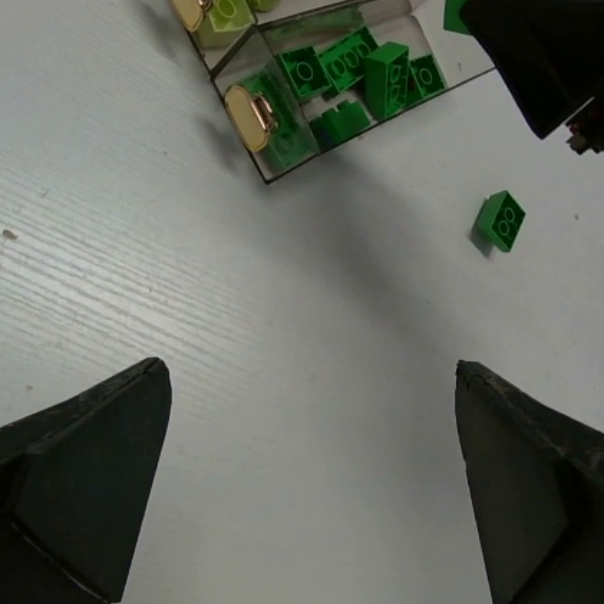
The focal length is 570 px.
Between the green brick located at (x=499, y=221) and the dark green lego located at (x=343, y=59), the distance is 19 centimetres.
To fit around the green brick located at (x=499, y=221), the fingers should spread 4 centimetres.
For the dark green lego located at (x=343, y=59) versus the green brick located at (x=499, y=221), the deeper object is the green brick.
